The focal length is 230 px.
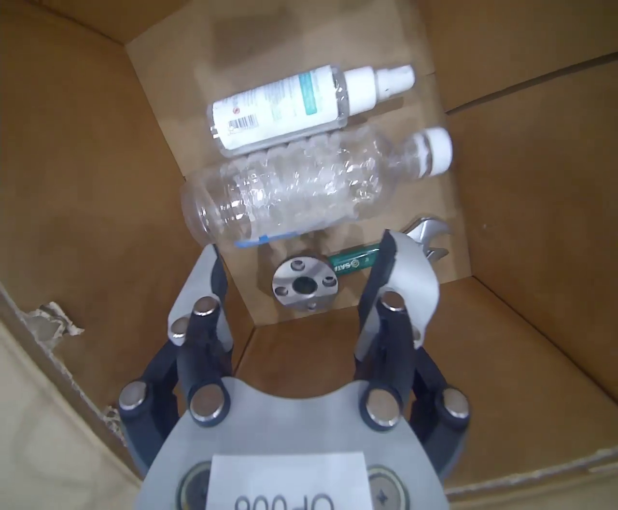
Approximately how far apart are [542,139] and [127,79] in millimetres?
271

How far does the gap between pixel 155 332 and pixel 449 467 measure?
0.158m

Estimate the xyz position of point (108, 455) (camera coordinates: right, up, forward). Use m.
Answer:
(-0.090, -0.100, 0.100)

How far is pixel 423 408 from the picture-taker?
0.071 m

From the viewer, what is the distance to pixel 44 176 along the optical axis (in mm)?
107

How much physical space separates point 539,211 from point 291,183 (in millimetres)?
137

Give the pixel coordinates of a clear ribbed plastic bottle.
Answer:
[310, 187]

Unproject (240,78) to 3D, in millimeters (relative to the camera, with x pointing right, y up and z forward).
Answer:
(-46, 131, 178)

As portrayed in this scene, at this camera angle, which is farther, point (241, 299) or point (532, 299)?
point (241, 299)

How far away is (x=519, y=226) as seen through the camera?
12.8 cm

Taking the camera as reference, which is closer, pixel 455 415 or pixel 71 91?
pixel 455 415

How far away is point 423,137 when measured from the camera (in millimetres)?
147

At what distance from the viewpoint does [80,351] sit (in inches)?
4.06

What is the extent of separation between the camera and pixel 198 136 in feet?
0.646

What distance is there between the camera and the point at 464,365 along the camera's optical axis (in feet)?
0.447

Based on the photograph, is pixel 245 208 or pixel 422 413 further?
pixel 245 208

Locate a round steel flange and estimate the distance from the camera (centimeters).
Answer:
(304, 285), 19.9 centimeters

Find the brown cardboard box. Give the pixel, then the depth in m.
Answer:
[73, 168], 0.121 m

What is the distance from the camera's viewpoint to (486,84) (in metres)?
0.114

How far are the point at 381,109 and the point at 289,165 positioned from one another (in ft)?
0.299
